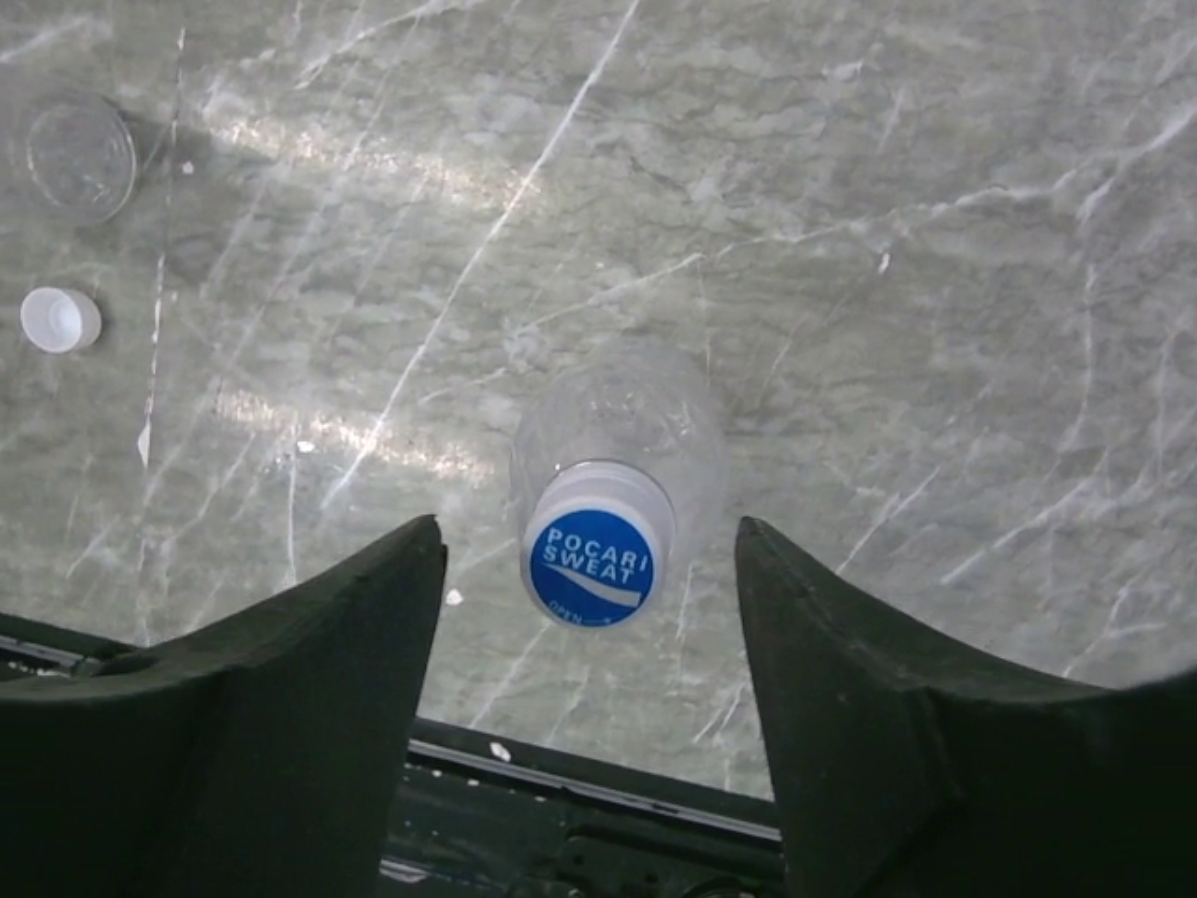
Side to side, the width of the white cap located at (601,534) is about 2.8 cm.
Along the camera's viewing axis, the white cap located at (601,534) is 14.3 cm out.
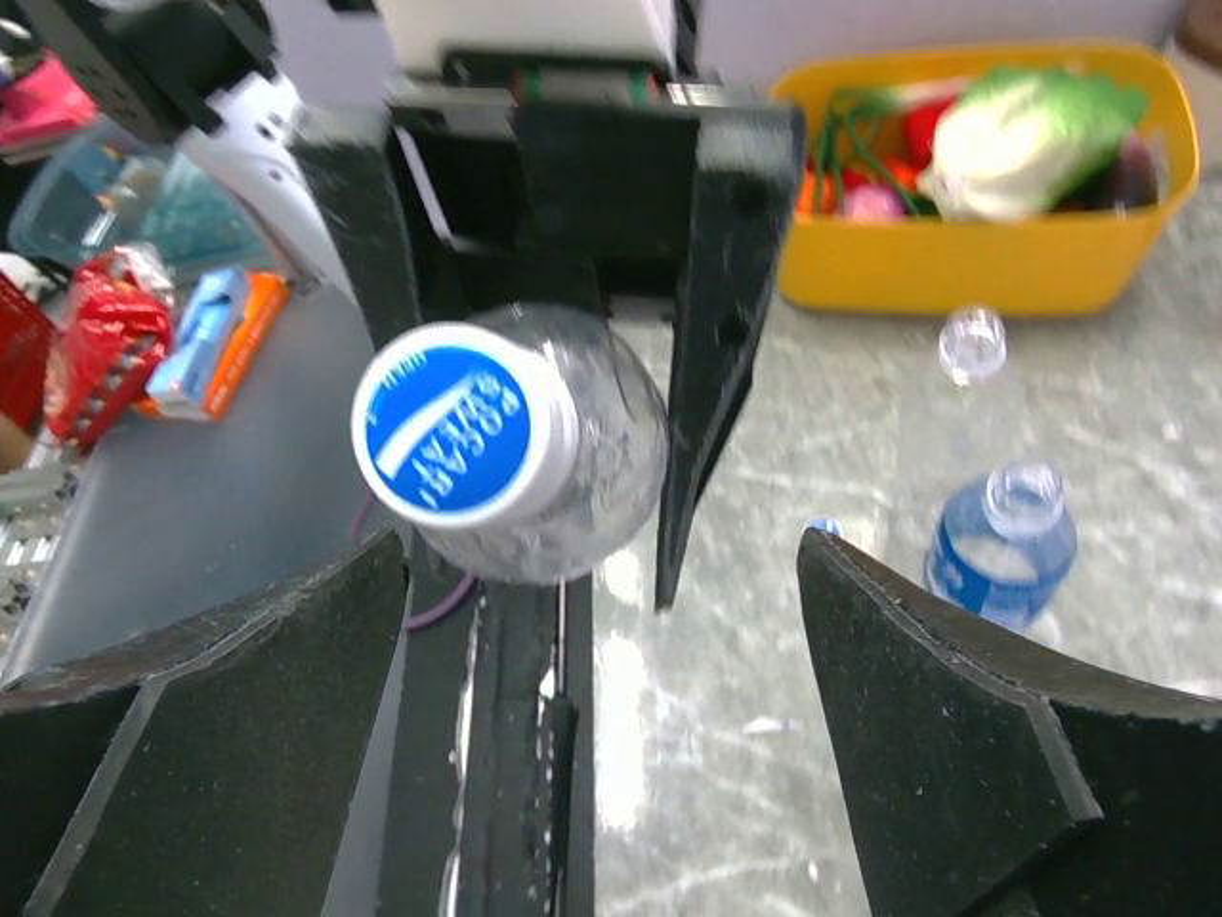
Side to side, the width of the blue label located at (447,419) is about 2.4 cm.
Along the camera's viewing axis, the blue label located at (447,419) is 10.9 cm out.
